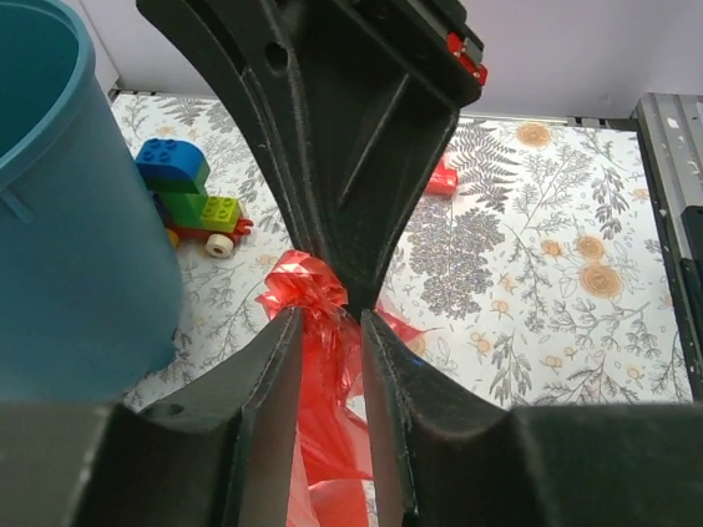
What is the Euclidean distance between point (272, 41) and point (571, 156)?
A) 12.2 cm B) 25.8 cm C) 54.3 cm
C) 54.3 cm
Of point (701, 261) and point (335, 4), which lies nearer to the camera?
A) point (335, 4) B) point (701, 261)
A) point (335, 4)
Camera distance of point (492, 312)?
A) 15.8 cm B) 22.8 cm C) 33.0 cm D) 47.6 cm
D) 47.6 cm
